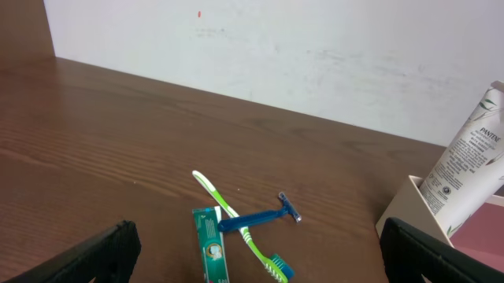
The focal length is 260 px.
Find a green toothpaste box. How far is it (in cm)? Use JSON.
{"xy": [207, 215], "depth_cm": 29.3}
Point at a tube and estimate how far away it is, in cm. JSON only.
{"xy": [465, 179], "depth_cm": 24.2}
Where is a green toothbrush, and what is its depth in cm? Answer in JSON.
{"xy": [273, 263], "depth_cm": 26.0}
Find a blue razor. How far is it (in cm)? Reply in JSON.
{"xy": [231, 224], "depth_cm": 28.5}
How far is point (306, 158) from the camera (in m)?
0.458
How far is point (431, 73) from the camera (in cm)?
53.2
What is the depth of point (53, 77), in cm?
53.4
